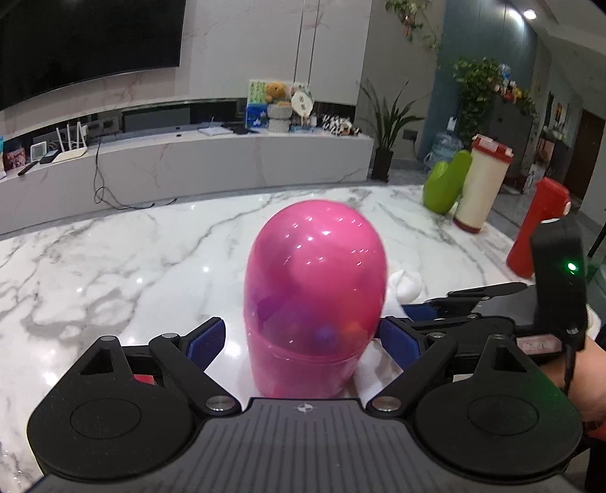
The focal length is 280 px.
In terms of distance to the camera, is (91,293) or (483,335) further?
(91,293)

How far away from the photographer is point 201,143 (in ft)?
4.185

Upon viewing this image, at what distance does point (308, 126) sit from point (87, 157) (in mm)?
1266

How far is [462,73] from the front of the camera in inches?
71.54

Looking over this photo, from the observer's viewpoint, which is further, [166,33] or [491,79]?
[491,79]

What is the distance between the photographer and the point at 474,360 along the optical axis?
0.263 ft

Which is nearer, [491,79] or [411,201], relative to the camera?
[411,201]

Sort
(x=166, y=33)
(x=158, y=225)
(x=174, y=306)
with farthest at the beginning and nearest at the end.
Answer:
(x=166, y=33)
(x=158, y=225)
(x=174, y=306)

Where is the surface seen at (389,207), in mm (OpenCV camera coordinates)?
(172, -93, 547)

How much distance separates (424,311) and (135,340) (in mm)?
272

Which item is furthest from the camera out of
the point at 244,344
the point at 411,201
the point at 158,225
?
the point at 411,201

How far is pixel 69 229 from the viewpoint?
0.360 metres

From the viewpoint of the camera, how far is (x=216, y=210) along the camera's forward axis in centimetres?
45.5

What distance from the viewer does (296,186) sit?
165.6cm

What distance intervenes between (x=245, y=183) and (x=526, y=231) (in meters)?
1.379

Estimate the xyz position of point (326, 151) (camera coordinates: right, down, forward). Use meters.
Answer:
(0.130, -0.610, 1.605)

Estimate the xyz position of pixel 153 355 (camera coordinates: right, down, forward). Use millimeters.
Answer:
(-49, 33, 79)

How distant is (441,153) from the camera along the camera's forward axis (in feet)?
6.819

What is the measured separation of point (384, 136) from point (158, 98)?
1.460 m

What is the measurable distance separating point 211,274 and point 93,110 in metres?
1.521

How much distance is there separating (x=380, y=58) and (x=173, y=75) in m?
1.381

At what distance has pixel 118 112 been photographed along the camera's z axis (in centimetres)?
116.6

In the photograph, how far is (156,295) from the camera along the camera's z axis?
0.282m
